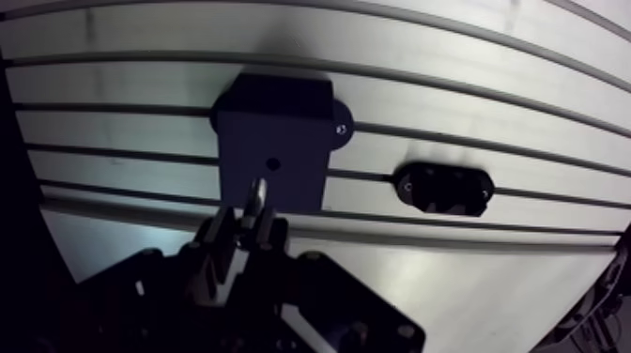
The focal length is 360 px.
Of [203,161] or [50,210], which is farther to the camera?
[50,210]

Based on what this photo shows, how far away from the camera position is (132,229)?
36.3cm

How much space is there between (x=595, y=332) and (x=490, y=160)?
2.338 m

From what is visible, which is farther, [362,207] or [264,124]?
[362,207]

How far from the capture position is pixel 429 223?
1.213 ft

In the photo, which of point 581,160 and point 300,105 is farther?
point 581,160

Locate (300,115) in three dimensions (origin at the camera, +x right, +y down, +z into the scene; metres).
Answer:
(-0.007, -0.044, 0.222)

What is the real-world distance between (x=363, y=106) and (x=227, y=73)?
113 millimetres

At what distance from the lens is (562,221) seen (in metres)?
0.365

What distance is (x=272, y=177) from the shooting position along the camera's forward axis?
0.246m

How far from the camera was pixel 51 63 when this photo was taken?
0.258m

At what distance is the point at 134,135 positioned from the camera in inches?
12.02

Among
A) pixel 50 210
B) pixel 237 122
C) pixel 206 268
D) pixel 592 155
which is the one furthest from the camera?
pixel 50 210

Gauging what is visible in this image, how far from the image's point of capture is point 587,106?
0.273 metres

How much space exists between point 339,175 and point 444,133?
0.341 feet

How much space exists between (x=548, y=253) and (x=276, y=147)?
1.247 ft

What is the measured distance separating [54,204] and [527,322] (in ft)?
2.322

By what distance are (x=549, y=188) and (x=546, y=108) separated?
100mm

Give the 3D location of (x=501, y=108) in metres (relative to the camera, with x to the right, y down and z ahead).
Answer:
(0.169, -0.069, 0.282)

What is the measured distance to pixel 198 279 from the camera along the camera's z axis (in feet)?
0.390

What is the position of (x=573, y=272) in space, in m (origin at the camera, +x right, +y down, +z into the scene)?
(0.379, 0.126, 0.410)

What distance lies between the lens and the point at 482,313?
0.459m

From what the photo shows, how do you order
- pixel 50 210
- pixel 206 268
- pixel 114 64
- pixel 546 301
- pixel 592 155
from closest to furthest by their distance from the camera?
pixel 206 268 < pixel 114 64 < pixel 592 155 < pixel 50 210 < pixel 546 301
